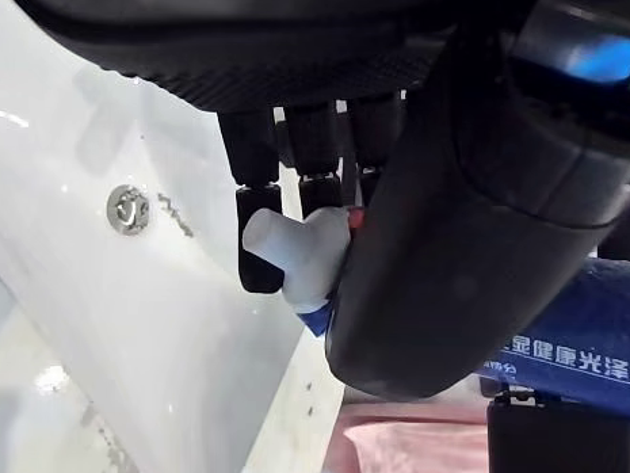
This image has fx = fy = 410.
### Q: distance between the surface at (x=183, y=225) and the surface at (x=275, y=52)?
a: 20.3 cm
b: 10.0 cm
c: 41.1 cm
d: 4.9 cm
c: 41.1 cm

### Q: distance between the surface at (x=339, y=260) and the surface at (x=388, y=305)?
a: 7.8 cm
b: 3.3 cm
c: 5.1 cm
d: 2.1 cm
b: 3.3 cm

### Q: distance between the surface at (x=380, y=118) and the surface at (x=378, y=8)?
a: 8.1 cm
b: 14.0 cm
a: 8.1 cm

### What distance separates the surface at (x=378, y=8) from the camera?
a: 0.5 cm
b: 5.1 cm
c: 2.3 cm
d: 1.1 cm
b: 5.1 cm

